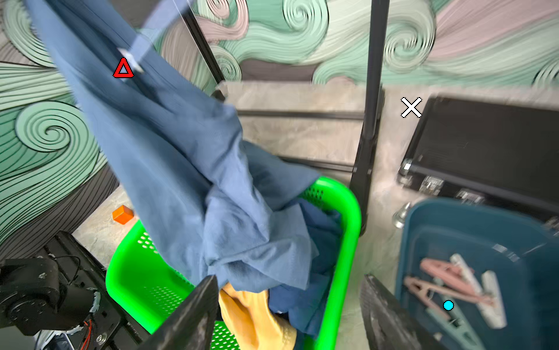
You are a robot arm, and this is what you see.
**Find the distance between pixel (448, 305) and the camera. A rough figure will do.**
26 cm

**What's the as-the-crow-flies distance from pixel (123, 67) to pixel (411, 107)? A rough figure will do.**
58 cm

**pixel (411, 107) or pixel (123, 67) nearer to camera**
Pixel (123, 67)

